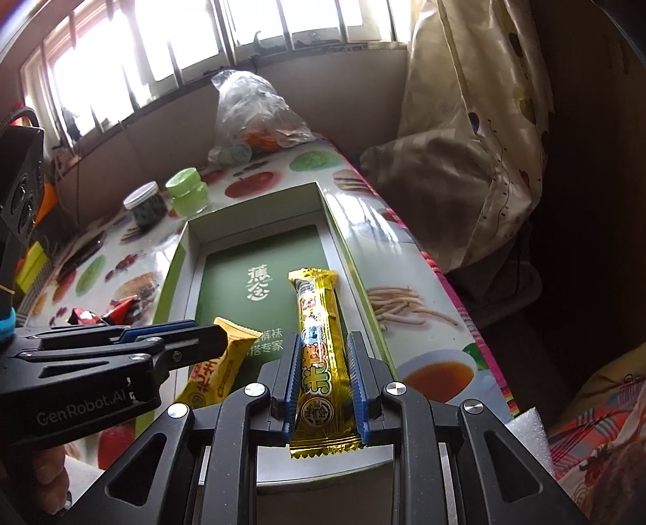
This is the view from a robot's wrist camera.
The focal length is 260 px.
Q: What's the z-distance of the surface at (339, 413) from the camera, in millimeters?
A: around 90 millimeters
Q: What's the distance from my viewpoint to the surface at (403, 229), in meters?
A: around 0.232 meters
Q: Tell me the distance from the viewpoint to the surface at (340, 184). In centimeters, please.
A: around 31.8 centimeters
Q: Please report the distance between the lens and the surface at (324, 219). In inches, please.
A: around 10.1 inches
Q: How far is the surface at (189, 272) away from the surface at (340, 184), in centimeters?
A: around 20.8 centimeters
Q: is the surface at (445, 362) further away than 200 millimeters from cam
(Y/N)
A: N
